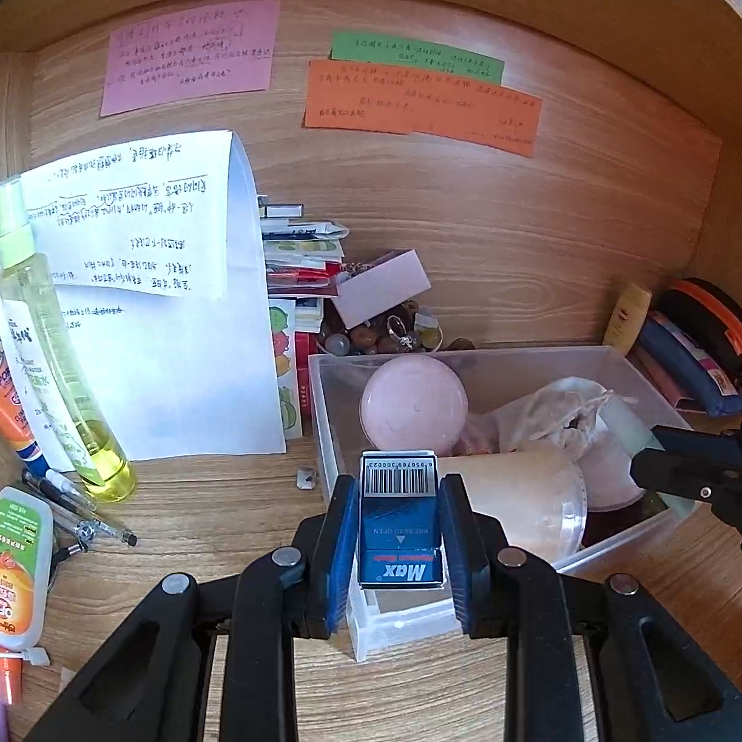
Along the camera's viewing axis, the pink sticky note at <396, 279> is 0.266 meters out.
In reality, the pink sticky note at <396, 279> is 0.033 meters wide.
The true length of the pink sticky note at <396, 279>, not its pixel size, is 0.071 meters.
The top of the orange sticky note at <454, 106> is 0.261 meters above the shelf.
